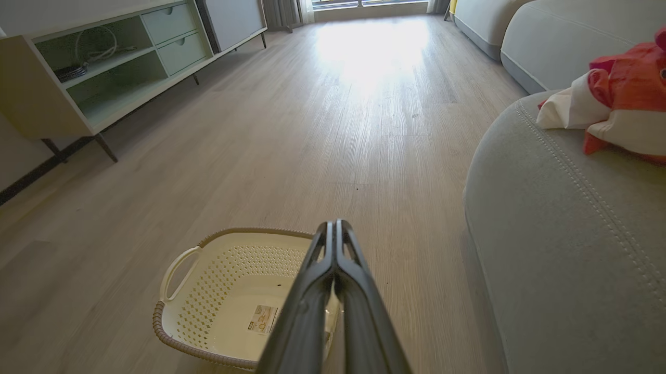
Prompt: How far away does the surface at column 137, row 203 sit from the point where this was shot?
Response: 0.878 m

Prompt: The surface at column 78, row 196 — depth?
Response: 0.964 m

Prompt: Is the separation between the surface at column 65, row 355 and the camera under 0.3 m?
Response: no

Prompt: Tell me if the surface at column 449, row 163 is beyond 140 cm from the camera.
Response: no

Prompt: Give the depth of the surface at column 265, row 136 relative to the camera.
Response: 1.134 m

